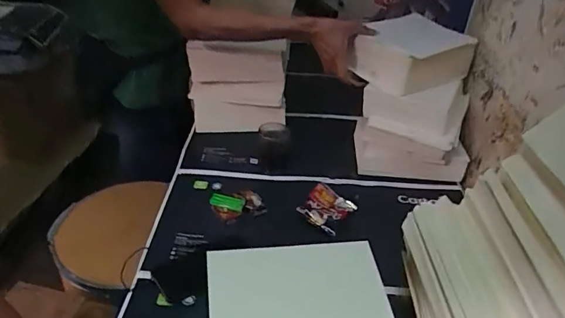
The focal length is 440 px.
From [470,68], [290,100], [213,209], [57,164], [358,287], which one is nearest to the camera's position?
[358,287]

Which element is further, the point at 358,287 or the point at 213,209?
the point at 213,209

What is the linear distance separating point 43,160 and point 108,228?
120.7cm

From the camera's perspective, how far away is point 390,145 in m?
0.911

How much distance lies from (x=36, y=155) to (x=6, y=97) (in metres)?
0.291

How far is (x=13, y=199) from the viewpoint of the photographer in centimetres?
217.4

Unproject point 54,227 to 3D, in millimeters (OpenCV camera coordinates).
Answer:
(-562, 168, 1083)

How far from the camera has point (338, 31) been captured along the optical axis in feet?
2.987

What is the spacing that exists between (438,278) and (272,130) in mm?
572

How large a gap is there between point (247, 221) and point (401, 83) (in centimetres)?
42.9

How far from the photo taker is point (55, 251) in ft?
3.456

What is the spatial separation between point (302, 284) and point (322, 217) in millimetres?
258

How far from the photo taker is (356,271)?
564mm

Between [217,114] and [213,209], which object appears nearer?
[213,209]

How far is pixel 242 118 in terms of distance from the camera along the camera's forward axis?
1099 millimetres

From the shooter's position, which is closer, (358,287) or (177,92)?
(358,287)

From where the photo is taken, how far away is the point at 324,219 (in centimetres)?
81.1

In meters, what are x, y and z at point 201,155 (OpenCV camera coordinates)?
(-0.185, -0.007, 1.001)

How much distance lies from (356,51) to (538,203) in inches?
22.20

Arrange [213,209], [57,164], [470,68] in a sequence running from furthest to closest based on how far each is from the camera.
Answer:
[57,164] > [470,68] > [213,209]

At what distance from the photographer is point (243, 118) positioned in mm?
1098

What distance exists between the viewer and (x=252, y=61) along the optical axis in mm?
1036

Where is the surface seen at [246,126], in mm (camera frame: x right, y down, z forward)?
(-89, -81, 1090)
